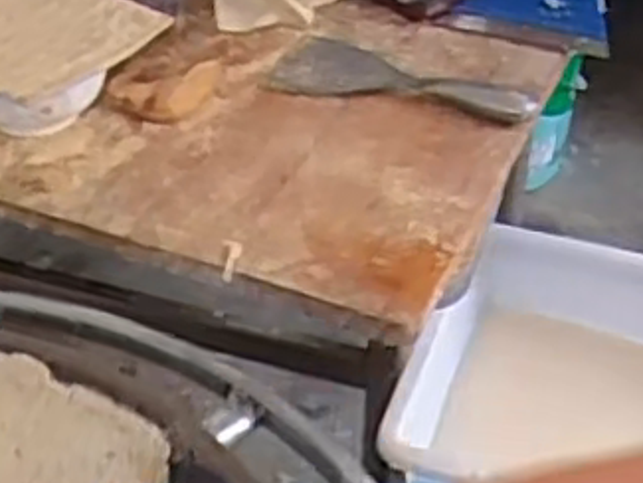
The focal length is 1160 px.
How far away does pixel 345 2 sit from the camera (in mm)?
1064

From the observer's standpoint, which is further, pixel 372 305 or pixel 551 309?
pixel 551 309

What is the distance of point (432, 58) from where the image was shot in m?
0.987

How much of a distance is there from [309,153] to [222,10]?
0.234 m

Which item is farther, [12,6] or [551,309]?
[551,309]

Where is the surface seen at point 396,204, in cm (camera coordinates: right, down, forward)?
(5.4, -2.6, 83.3)

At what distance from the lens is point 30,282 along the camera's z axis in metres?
1.098

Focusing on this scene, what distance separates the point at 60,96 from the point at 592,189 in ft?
3.659

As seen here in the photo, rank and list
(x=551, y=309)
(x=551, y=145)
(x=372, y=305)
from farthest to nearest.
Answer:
(x=551, y=145)
(x=551, y=309)
(x=372, y=305)

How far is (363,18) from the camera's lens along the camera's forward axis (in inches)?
41.25

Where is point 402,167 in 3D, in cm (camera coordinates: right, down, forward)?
(6.1, -5.6, 87.3)

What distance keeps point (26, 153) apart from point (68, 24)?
0.106 m

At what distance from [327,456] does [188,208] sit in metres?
0.229

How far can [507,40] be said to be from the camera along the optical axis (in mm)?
1010

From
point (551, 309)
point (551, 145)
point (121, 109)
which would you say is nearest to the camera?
point (121, 109)

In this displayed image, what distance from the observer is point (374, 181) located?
85.8 centimetres

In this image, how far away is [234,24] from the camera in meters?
1.041

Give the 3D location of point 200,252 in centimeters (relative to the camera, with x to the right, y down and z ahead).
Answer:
(-8.0, 0.6, 79.4)

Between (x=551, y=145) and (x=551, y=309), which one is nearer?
(x=551, y=309)

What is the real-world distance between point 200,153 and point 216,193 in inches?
1.89

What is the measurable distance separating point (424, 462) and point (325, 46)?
368 millimetres

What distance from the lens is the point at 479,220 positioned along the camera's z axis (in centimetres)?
84.1

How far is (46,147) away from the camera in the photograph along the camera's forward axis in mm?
874
